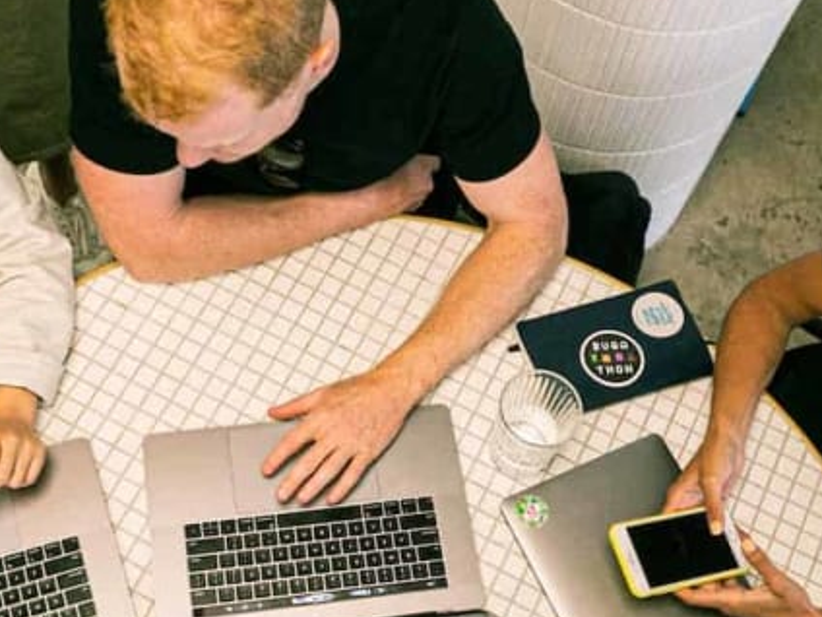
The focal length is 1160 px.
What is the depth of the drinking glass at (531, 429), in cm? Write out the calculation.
Opposite edges: (535, 369), (535, 476)
Actual span ≈ 13.3 cm
Span in pixels = 476 − 369 = 107 px
Depth = focal length × actual span / span in pixels = 1160 × 13.3 / 107 = 144.2 cm
